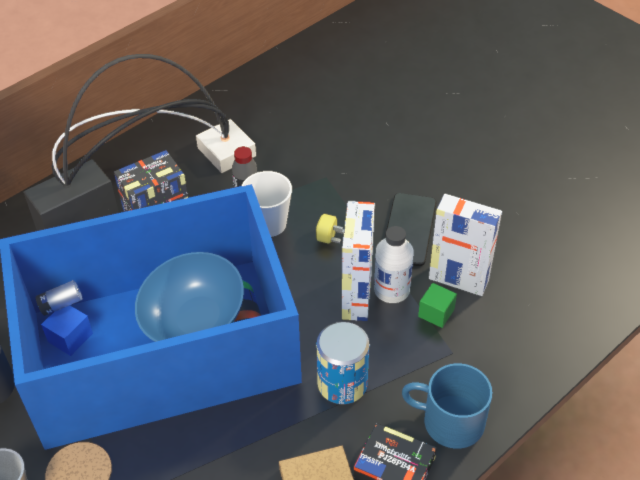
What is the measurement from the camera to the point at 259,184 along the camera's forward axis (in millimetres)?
1631

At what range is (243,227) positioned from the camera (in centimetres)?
153.1

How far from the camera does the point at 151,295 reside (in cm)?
146.0

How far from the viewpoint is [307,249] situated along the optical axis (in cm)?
162.0

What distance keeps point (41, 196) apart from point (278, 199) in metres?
0.388

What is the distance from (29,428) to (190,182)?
0.530m

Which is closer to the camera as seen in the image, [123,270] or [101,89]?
[123,270]

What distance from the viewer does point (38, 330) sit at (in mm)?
1514

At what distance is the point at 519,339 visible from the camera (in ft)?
4.909

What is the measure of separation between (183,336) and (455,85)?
2.815 feet

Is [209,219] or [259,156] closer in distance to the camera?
[209,219]

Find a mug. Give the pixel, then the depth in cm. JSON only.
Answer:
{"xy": [455, 398], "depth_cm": 142.4}

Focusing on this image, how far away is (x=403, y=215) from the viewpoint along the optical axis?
1.656 metres

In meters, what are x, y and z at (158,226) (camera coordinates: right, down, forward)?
(-0.245, -0.020, 1.474)

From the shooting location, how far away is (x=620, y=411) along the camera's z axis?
2.210 m

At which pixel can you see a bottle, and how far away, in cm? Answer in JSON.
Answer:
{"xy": [393, 266], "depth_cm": 147.5}

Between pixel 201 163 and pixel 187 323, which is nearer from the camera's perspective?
pixel 187 323

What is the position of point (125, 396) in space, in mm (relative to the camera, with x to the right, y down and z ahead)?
(-269, 216, 1343)

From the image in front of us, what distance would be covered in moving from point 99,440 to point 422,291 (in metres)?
0.549
